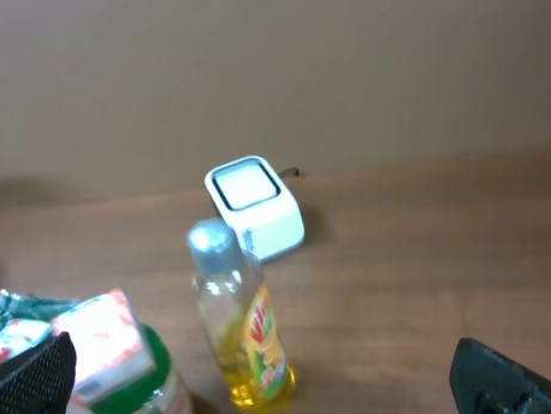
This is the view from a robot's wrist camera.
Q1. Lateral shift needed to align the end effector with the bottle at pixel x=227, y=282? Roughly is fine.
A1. left: 1 inch

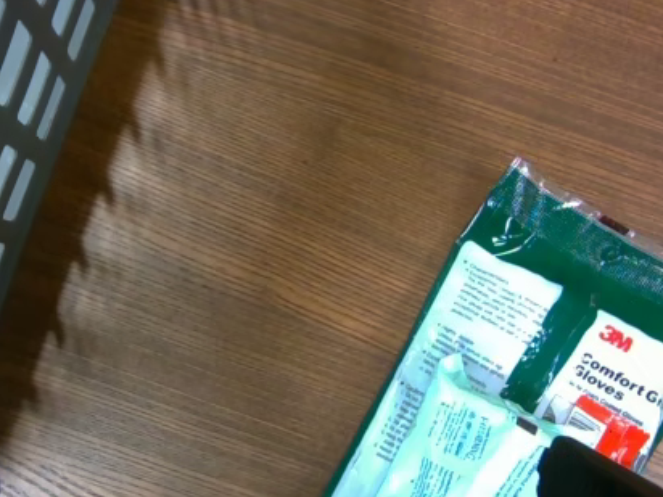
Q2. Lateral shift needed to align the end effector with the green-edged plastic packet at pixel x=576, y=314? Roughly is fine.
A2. right: 6 inches

